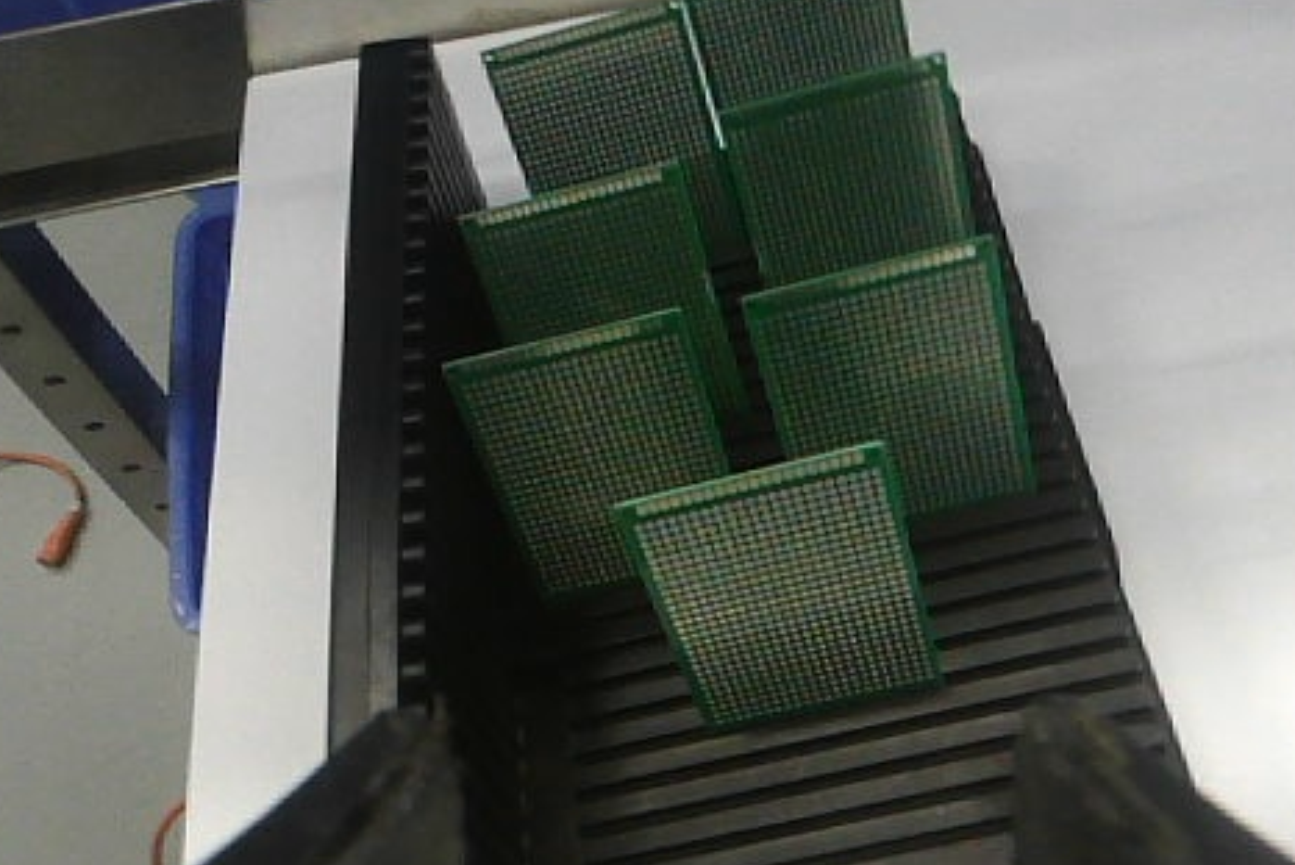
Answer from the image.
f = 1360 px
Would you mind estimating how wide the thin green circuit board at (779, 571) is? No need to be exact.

The thin green circuit board at (779, 571) has a width of 6 cm.

